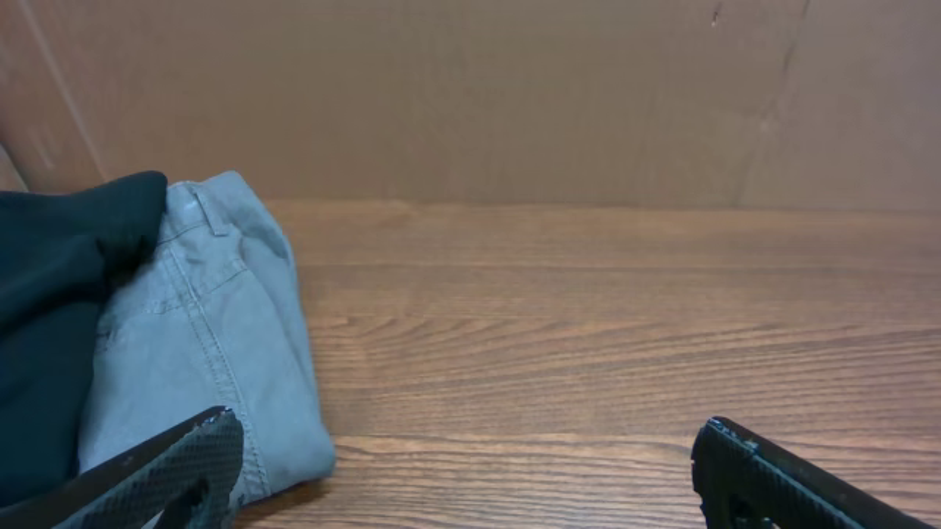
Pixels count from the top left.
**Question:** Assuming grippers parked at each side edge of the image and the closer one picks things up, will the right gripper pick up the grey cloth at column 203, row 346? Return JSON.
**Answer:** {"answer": "no"}

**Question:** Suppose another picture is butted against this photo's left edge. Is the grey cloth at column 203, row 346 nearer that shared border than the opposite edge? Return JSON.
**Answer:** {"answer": "yes"}

